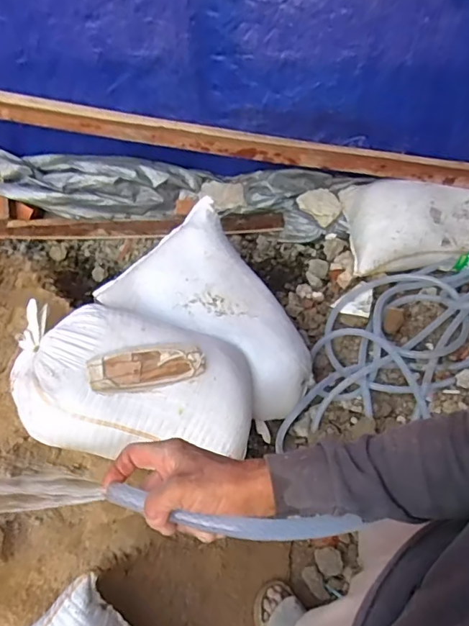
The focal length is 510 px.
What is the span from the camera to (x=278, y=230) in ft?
5.680

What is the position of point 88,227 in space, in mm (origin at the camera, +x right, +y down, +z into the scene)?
(-472, -245, 1685)

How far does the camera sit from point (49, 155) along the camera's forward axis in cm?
171.9

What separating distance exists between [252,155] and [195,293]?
0.524 meters

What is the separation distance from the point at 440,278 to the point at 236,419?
0.812 meters

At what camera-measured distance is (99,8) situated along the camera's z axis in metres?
1.361

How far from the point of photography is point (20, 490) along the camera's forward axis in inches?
17.86

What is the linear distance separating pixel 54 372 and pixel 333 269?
962 millimetres

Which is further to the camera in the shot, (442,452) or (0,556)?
(0,556)

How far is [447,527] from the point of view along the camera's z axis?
1.376 ft

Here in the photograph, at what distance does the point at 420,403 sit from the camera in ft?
4.306

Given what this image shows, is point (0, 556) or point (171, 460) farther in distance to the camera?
point (0, 556)

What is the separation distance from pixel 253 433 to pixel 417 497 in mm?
939

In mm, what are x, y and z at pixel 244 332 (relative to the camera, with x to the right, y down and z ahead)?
(25, 69, 1244)

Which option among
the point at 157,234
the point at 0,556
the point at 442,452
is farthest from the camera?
the point at 157,234

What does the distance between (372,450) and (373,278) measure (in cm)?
117.7

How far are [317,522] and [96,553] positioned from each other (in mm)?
759

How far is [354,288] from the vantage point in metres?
1.551

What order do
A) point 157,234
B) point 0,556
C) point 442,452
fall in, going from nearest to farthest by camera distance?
1. point 442,452
2. point 0,556
3. point 157,234

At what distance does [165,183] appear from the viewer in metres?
1.725

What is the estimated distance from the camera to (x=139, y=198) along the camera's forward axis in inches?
67.93

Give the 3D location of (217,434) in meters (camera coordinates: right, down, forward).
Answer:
(-0.035, 0.276, 1.045)
